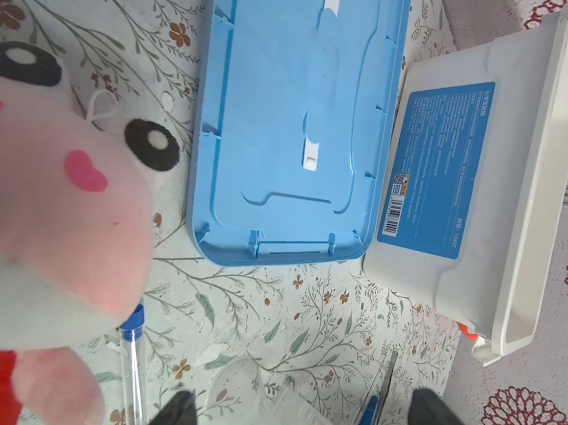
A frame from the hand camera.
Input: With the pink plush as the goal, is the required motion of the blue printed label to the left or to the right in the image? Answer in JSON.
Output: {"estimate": "left"}
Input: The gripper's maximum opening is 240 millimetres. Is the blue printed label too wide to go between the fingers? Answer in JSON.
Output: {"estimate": false}
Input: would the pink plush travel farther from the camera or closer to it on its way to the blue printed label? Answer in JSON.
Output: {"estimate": "farther"}
